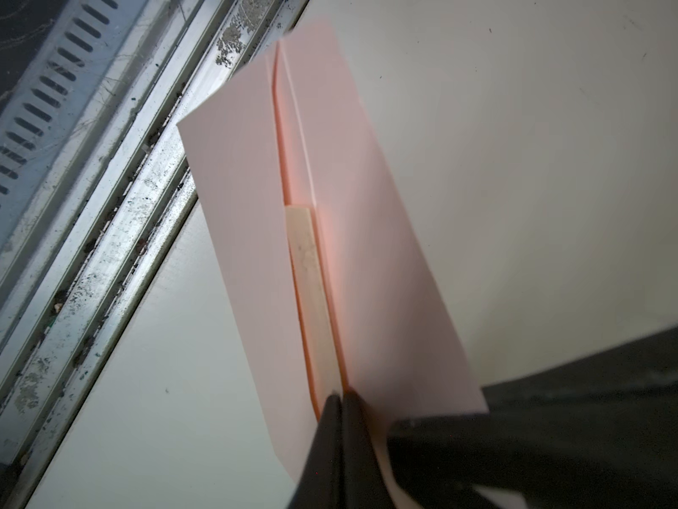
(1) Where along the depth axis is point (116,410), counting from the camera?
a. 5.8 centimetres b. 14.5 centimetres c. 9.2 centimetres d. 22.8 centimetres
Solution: d
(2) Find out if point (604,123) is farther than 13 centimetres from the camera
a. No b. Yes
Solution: b
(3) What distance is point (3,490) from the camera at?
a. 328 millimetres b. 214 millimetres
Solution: b
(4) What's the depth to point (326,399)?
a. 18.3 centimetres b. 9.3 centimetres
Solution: b
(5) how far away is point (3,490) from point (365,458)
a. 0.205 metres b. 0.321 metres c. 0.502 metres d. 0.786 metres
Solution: b
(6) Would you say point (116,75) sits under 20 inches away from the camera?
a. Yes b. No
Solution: a
